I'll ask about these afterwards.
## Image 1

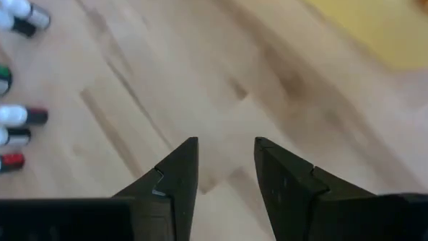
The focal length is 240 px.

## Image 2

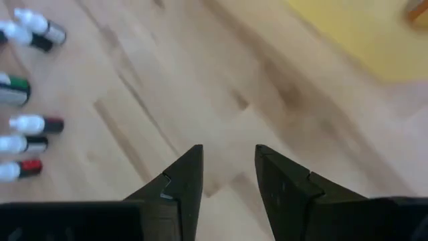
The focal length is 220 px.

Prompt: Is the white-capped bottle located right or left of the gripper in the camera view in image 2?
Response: Left.

